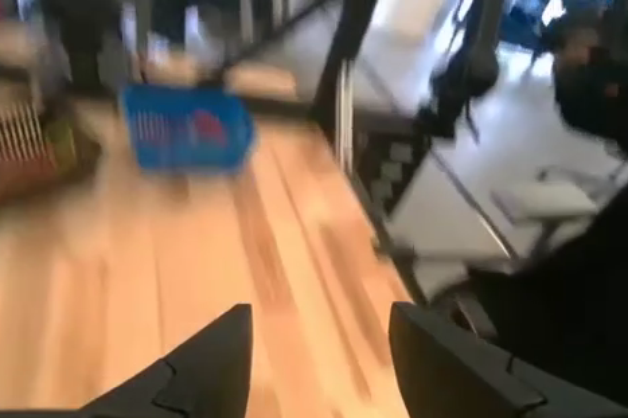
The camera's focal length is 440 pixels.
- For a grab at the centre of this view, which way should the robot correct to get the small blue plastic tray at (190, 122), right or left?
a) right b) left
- b) left
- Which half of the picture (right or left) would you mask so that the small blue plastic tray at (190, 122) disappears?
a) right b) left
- b) left
